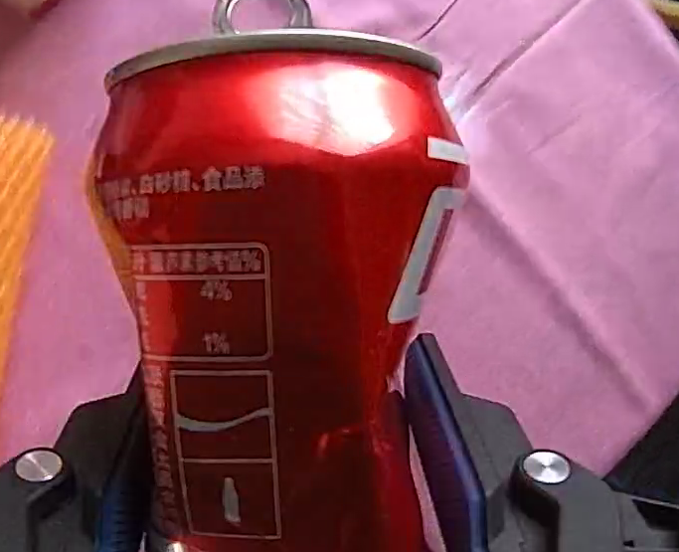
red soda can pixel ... [286, 346]
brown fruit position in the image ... No brown fruit in this image
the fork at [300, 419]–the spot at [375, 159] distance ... Can't see any fork
